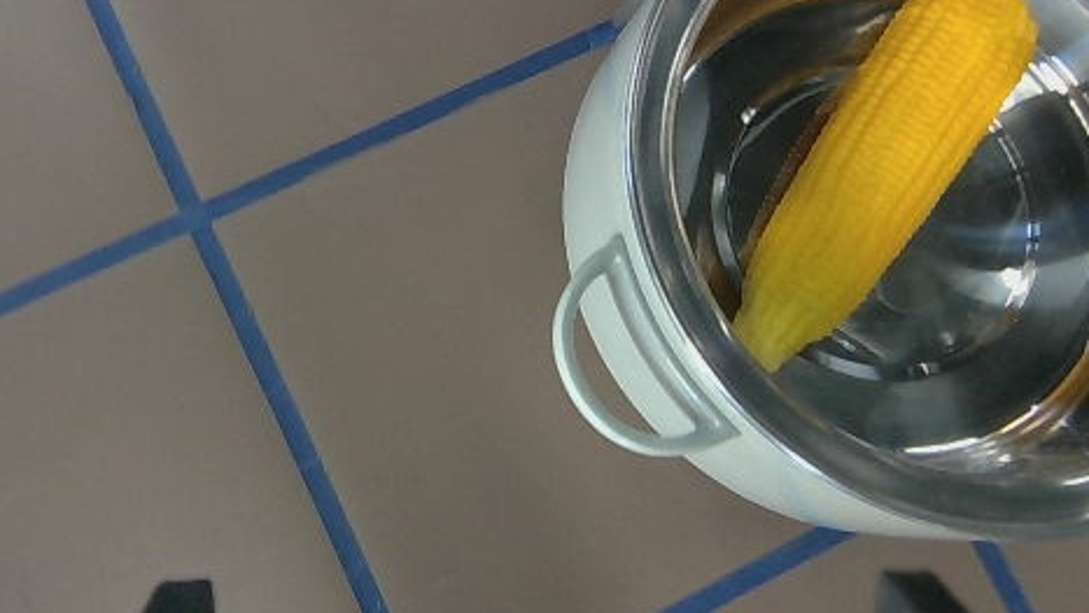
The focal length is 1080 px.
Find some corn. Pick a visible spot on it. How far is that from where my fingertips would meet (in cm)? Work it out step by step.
Where the fingertips would meet: at (535, 600), depth ≈ 16.0 cm
Corn: at (924, 94), depth ≈ 39.8 cm
Forward = object depth − fingertip depth = 39.8 − 16.0 = 23.8 cm
Right of the fingertips ≈ 16.1 cm
Down from the fingertips ≈ -10.0 cm
Straight-line distance = √(forward² + right² + down²) = √(23.8² + 16.1² + (-10.0)²) = 30.4 cm
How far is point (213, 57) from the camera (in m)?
0.480
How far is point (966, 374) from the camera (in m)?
0.434
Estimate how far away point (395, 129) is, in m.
0.477
